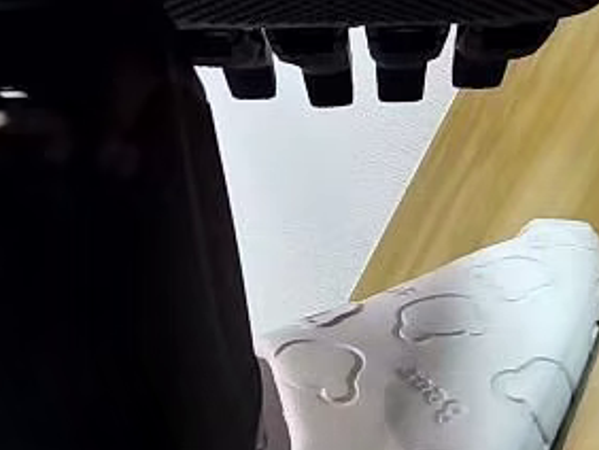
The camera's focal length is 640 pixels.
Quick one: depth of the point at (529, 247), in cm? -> The depth is 13.0 centimetres.
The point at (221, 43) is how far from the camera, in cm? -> Looks like 8.7 centimetres.
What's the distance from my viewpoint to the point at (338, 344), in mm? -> About 119 millimetres.
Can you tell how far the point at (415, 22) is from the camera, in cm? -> Approximately 7.5 centimetres.
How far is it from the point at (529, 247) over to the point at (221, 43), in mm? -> Just about 79 millimetres.
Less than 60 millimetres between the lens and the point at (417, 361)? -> No.
